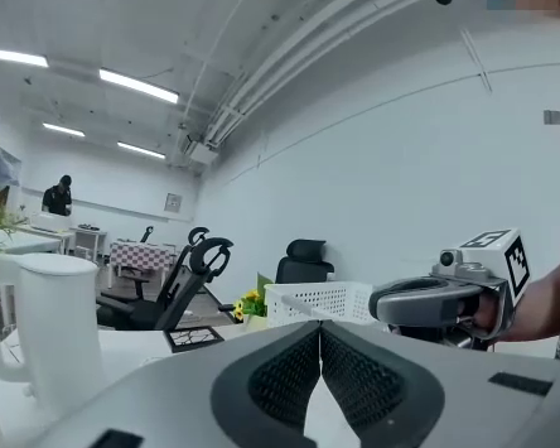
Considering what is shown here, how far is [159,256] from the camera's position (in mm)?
3210

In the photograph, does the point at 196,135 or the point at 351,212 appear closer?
the point at 351,212

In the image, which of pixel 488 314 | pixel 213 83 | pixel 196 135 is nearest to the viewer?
pixel 488 314

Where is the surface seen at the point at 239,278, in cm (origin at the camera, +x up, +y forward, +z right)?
(-72.6, 255.2, -56.4)

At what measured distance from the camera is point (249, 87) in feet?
6.522

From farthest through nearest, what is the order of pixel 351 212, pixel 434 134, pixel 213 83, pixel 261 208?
pixel 213 83 → pixel 261 208 → pixel 351 212 → pixel 434 134

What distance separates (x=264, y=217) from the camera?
2.225m

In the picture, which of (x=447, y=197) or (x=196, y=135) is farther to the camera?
(x=196, y=135)

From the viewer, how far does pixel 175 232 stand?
19.680 ft

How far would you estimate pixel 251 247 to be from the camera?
236.8cm

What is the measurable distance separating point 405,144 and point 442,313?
1.197 m

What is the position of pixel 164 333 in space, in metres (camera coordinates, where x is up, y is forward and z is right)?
(-0.316, 0.495, -0.353)

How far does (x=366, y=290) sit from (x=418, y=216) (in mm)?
608

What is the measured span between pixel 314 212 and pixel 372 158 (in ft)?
2.051

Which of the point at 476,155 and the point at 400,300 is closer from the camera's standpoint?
the point at 400,300

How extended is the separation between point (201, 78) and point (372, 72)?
293.5 centimetres

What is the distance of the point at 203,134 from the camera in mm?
3902

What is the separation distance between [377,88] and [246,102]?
170.5 cm

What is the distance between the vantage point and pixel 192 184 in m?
6.278

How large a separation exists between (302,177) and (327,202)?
461mm

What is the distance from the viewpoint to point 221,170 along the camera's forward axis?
4368mm

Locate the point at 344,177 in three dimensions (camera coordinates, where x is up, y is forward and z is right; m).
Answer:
(0.352, 1.333, 0.472)

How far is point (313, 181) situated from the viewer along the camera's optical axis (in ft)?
5.312
